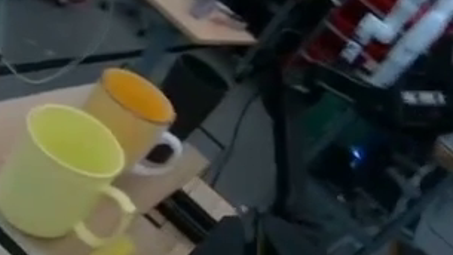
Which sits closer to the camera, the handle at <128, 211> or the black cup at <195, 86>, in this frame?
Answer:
handle
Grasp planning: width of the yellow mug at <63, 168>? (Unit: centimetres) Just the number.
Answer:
10.8
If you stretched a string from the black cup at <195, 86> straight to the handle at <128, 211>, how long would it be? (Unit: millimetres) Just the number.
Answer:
221
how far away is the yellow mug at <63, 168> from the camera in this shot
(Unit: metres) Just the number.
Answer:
0.368
